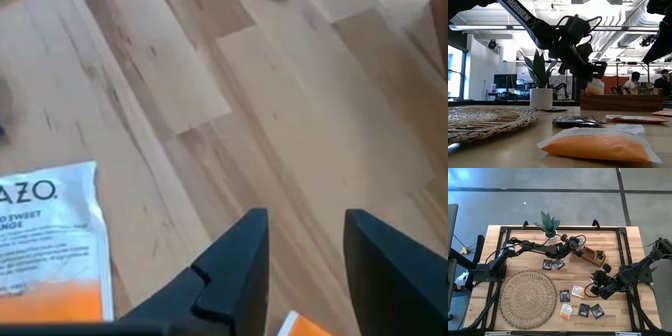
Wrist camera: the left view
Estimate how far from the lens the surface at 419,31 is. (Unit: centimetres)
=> I'd estimate 29.2 cm.
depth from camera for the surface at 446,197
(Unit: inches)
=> Roughly 9.5 in from the viewpoint.
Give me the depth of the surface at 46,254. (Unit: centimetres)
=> Close to 21.6 cm.
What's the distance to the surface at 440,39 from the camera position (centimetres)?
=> The surface at 440,39 sits about 28.8 cm away.
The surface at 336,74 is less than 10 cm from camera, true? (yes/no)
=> no
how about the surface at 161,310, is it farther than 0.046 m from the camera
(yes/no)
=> yes
